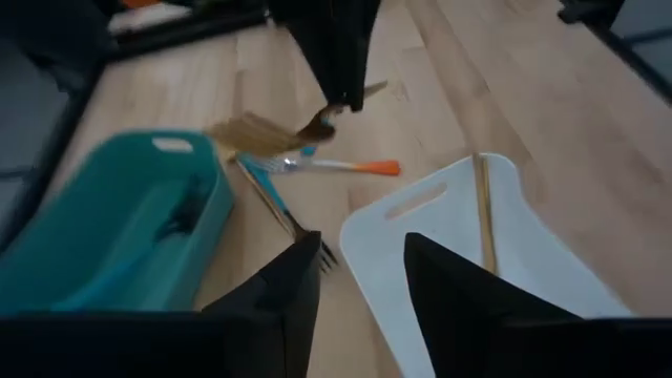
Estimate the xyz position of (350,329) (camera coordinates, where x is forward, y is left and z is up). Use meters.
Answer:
(0.278, -0.010, -0.112)

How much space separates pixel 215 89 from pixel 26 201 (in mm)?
274

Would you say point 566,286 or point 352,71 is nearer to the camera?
point 352,71

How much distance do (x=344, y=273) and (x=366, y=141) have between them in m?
0.158

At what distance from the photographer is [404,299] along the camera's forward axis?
280mm

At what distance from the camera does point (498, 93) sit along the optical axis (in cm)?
39.5

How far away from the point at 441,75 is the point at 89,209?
0.429 metres

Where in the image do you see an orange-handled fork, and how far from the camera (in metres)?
(338, 165), 0.375 metres

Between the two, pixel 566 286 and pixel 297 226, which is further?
pixel 297 226

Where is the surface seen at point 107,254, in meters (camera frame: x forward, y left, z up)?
(0.354, 0.242, -0.065)

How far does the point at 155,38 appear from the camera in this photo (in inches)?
23.38

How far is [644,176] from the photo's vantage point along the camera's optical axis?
306 millimetres

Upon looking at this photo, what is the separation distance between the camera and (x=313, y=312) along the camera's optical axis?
0.088 meters

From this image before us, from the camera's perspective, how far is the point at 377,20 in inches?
20.79

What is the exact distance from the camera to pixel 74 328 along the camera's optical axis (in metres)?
0.034

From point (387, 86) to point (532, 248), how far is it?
26.4 cm

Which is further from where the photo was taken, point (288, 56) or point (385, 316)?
point (288, 56)

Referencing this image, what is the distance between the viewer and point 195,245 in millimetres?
297
